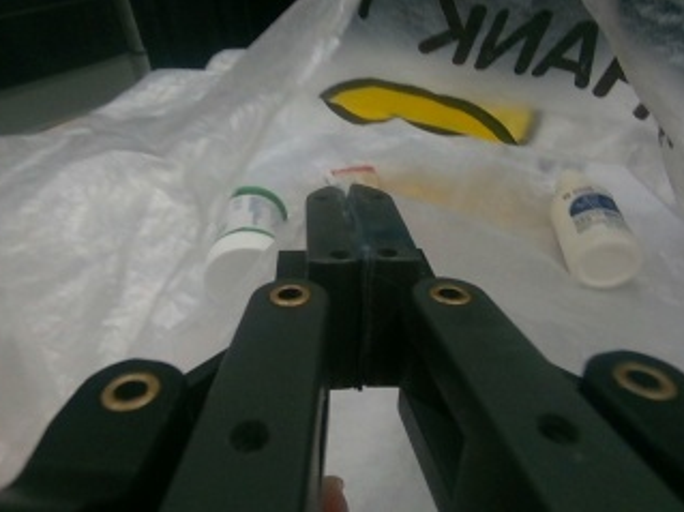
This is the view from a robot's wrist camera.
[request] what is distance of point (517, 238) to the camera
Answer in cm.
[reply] 26.0 centimetres
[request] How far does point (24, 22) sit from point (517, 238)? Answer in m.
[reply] 1.706 metres
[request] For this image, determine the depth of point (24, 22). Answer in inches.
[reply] 54.2 inches
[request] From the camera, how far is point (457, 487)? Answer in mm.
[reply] 65 millimetres
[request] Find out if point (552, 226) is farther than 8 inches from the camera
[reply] Yes
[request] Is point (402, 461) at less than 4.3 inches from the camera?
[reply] No
